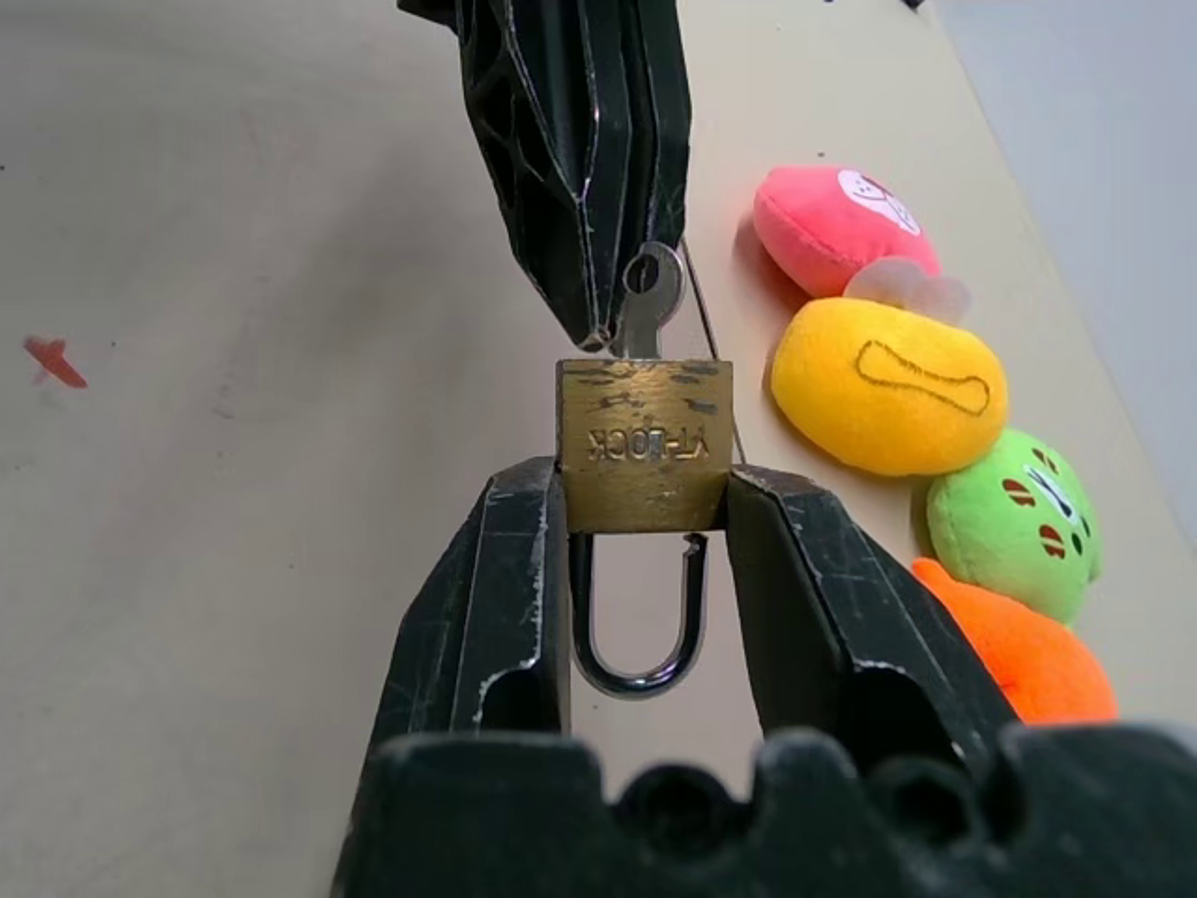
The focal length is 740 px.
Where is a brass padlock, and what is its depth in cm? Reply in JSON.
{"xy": [646, 429], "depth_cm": 11.0}
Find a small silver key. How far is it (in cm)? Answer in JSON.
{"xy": [655, 275], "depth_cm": 11.8}
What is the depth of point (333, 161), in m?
0.241
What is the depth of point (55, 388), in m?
0.169
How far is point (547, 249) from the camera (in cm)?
12.5
